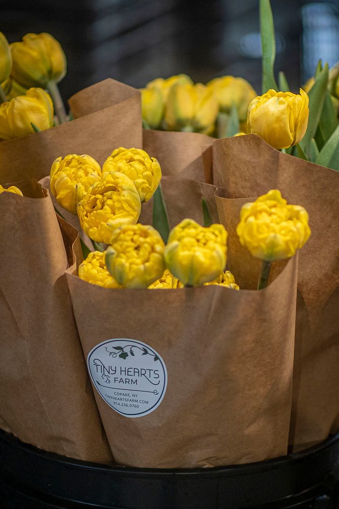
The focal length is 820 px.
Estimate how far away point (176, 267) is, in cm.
61.7
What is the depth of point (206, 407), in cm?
68.5
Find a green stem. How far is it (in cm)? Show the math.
Position in the image: (57, 101)
Opposite edges: (51, 81), (63, 122)
Size in the image = √((63 − 51)² + (122 − 81)²) = 43 px
Actual size ≈ 5.2 cm
Depth = focal length × actual size / size in the image = 820 × 5.2 / 43 = 99.2 cm
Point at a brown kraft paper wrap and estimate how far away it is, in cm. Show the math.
Position in the image: (201, 369)
Opposite edges: (76, 322), (290, 405)
Size in the image = √((290 − 76)² + (405 − 322)²) = 230 px
Actual size ≈ 18.8 cm
Depth = focal length × actual size / size in the image = 820 × 18.8 / 230 = 67.0 cm
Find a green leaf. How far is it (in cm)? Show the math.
Position in the image: (315, 105)
Opposite edges: (304, 150), (326, 63)
Size in the image = √((326 − 304)² + (150 − 63)²) = 90 px
Actual size ≈ 9.8 cm
Depth = focal length × actual size / size in the image = 820 × 9.8 / 90 = 89.3 cm
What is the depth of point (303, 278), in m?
0.725
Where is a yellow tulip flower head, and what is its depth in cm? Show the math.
Position in the image: (273, 227)
Opposite edges: (239, 223), (310, 232)
Size in the image = √((310 − 239)² + (232 − 223)²) = 72 px
Actual size ≈ 5.4 cm
Depth = focal length × actual size / size in the image = 820 × 5.4 / 72 = 61.5 cm
